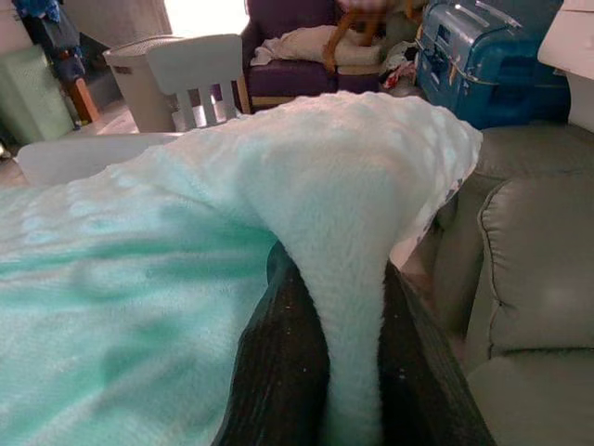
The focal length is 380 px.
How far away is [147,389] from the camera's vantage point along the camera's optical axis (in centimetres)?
8.8

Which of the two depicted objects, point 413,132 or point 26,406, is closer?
point 26,406

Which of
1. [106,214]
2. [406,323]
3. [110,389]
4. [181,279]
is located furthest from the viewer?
[106,214]

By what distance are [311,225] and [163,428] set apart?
0.057 m

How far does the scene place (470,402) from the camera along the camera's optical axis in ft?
0.182

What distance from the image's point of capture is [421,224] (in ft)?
0.387

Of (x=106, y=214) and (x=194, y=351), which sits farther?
(x=106, y=214)

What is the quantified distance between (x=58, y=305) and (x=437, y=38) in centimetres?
114.9

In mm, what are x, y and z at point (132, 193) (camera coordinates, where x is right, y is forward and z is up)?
(-62, 138, 11)

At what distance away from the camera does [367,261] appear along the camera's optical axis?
6.5 cm

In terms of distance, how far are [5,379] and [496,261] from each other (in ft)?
1.782

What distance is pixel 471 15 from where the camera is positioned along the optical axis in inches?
36.26

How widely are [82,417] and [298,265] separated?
65 mm

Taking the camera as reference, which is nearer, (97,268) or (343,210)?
(343,210)

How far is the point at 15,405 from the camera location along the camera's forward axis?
91mm

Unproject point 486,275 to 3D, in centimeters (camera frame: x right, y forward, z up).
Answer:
(26.1, 53.4, -7.5)

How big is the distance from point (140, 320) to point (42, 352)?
2.6cm

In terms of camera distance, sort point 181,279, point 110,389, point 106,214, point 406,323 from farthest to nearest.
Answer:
point 106,214 → point 181,279 → point 110,389 → point 406,323

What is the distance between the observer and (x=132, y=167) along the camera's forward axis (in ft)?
0.521

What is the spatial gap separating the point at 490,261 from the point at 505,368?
0.458 feet

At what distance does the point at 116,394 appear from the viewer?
0.088 m

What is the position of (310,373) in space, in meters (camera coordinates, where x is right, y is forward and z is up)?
(0.001, 0.057, -0.023)

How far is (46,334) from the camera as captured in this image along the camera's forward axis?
0.101m
